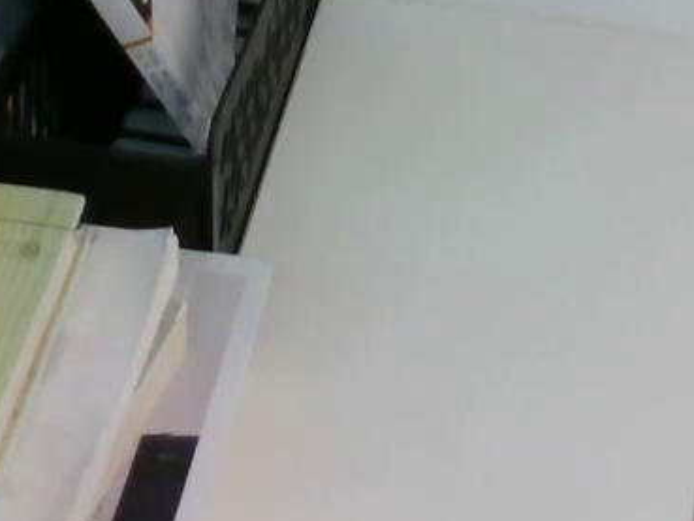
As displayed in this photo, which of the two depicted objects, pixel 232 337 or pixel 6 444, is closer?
pixel 6 444

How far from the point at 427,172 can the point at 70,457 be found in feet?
0.885

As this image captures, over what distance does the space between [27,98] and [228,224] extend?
0.308 ft

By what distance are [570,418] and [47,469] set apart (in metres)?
0.220

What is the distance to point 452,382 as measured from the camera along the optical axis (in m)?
0.459

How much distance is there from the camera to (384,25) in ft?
2.024

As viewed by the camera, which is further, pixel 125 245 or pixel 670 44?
pixel 670 44

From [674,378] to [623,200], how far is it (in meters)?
0.103

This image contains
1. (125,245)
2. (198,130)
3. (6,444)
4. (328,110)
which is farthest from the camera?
(328,110)

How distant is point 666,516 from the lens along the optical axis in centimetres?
42.9

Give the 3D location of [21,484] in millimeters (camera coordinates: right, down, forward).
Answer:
(-88, 61, 310)

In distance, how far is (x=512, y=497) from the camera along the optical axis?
427 millimetres

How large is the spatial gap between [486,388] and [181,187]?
0.149 metres

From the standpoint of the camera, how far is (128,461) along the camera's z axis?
0.362 meters

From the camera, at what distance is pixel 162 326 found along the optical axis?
37.1 centimetres

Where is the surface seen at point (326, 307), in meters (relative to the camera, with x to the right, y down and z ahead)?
(-0.009, 0.020, 0.479)

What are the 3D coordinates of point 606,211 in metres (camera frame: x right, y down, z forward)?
(0.122, -0.023, 0.535)

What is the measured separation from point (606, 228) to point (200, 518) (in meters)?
0.259

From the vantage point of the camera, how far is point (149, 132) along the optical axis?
1.781ft

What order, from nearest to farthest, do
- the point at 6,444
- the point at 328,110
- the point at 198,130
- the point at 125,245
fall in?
the point at 6,444
the point at 125,245
the point at 198,130
the point at 328,110

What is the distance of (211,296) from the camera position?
409 mm

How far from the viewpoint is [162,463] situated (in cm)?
36.3

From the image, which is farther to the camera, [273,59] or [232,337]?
[273,59]
